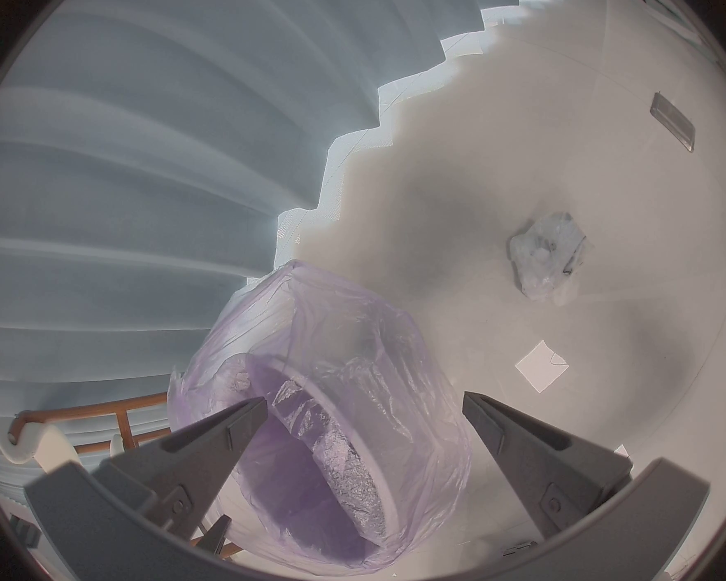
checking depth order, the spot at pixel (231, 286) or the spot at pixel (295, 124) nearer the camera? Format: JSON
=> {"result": "spot at pixel (295, 124)"}
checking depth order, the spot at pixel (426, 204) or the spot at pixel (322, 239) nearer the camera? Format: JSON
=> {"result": "spot at pixel (426, 204)"}
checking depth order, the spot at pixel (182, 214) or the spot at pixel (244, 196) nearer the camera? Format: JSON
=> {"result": "spot at pixel (182, 214)"}
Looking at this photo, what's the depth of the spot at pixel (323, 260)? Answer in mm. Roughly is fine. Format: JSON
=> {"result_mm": 457}
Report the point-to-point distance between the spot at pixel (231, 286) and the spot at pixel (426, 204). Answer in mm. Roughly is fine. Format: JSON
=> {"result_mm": 513}
